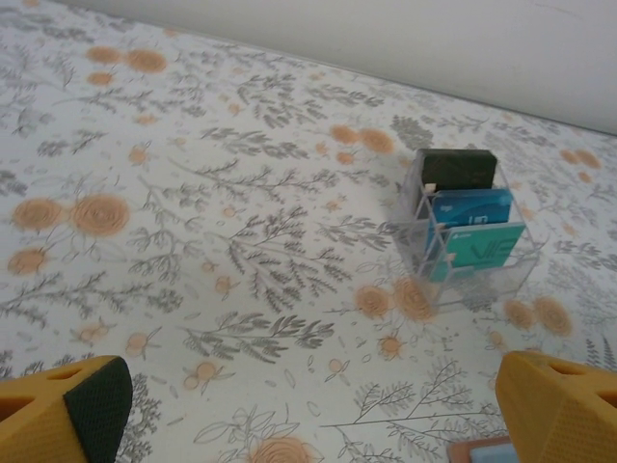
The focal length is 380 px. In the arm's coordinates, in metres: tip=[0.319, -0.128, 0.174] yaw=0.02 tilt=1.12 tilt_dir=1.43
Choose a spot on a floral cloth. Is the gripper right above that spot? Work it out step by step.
Floral cloth: pixel (198, 185)
Spot straight below the gripper: (229, 457)
Offset right in the picture ≈ -0.051 m
Offset up in the picture ≈ 0.201 m
Picture right, in the arm's axes = (cos(yaw), sin(yaw)) = (cos(0.02), sin(0.02)) = (1.000, 0.020)
Picture up, in the arm's axes = (-sin(yaw), cos(yaw)) = (-0.020, 1.000)
Move = offset right × picture right + offset up × picture up = -0.051 × (1.000, 0.020) + 0.201 × (-0.020, 1.000) = (-0.055, 0.200) m
New position = tip + move = (0.319, -0.128) + (-0.055, 0.200) = (0.264, 0.072) m
Length of the move = √((-0.055)² + 0.200²) = 0.207 m
Lined up (within 0.02 m)? 0.207 ≥ 0.02, so no
